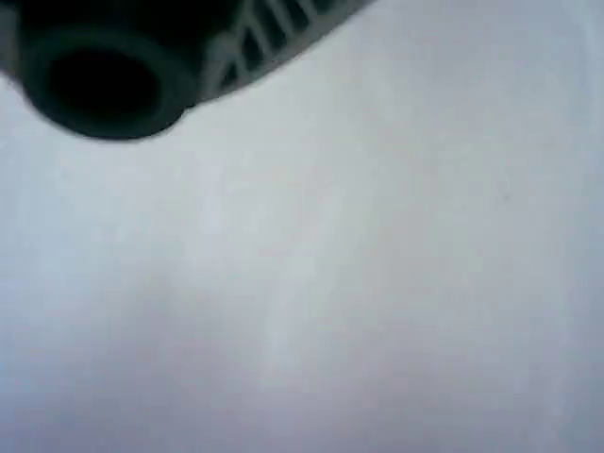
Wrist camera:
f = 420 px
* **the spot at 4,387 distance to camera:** 23 cm
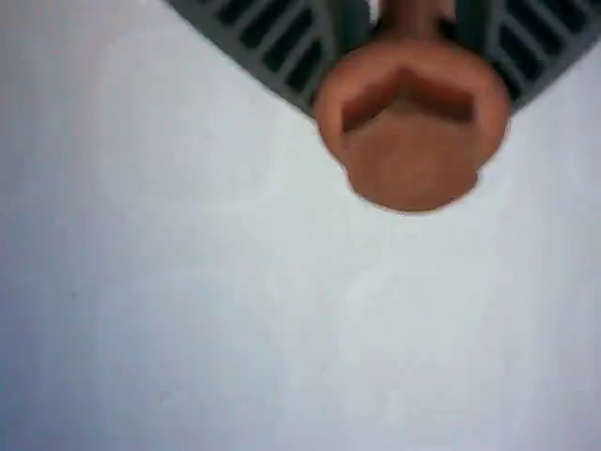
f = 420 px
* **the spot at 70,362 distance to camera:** 29 cm
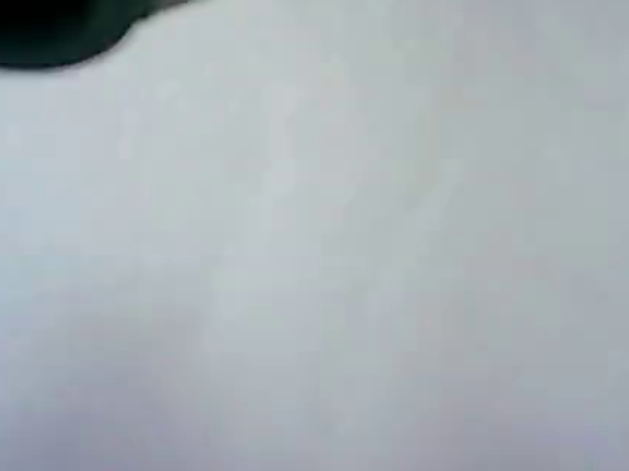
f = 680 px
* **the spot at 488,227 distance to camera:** 19 cm
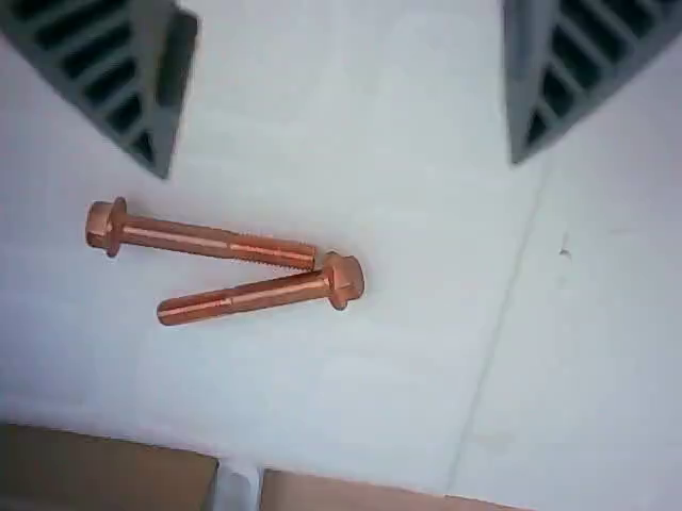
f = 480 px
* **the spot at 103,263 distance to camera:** 15 cm
